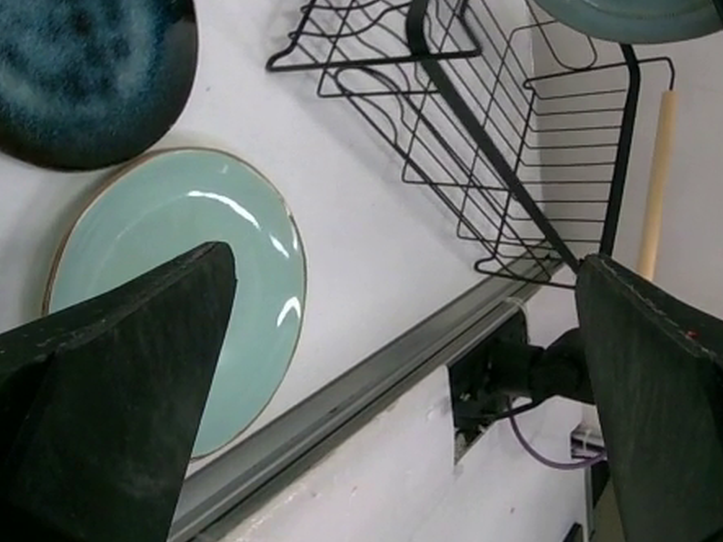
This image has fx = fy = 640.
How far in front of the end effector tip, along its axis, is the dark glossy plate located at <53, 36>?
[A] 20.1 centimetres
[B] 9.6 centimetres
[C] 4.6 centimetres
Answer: [A]
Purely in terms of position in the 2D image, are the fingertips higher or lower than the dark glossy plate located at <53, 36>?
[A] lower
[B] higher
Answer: [A]
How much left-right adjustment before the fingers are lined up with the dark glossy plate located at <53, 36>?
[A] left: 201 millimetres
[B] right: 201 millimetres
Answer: [A]
